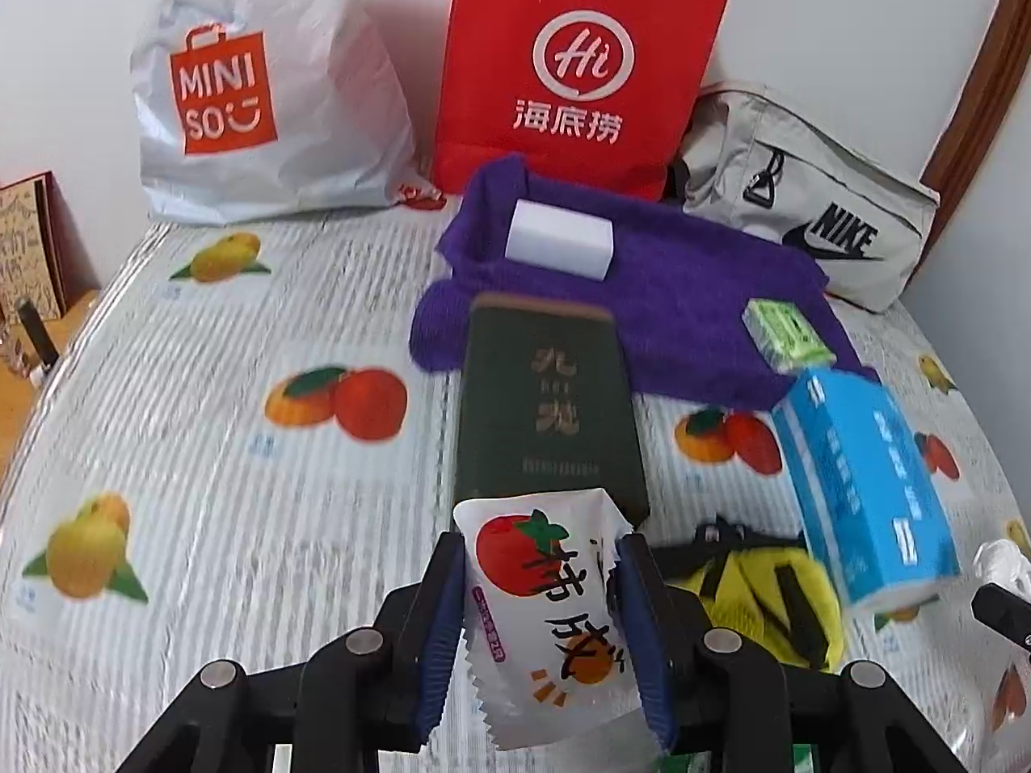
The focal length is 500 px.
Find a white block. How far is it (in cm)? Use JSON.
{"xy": [551, 237], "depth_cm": 35.5}
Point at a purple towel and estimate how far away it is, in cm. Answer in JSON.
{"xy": [677, 288], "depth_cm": 39.9}
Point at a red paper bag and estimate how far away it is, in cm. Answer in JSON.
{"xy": [578, 40], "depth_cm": 31.7}
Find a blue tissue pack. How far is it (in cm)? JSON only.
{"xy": [874, 522], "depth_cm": 22.2}
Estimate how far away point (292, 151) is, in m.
0.291
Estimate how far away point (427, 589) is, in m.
0.094
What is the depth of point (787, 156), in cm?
39.7
